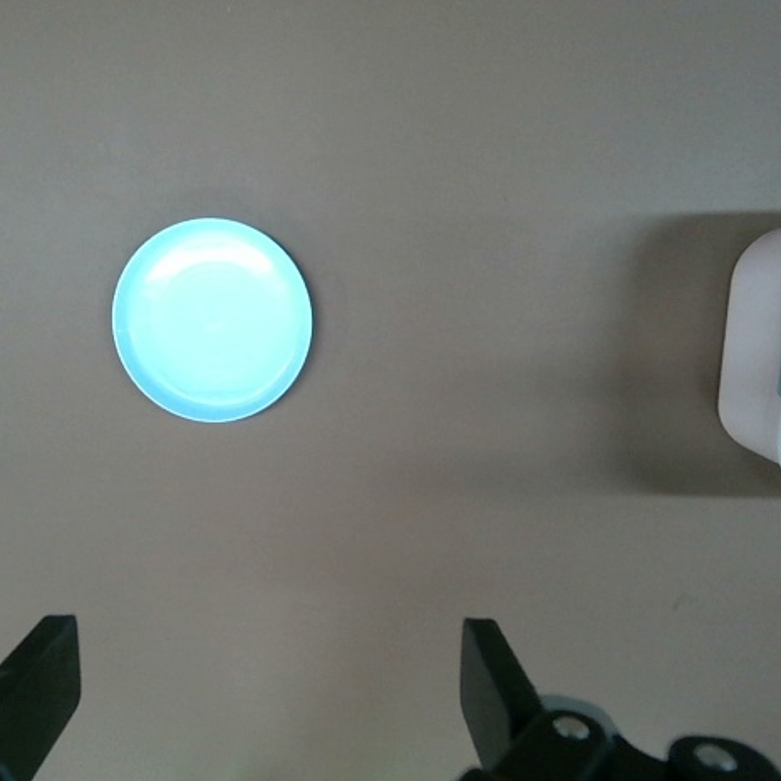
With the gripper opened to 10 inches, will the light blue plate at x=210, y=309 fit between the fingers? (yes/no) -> Yes
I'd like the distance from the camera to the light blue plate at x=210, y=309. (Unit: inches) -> Approx. 23.8 inches
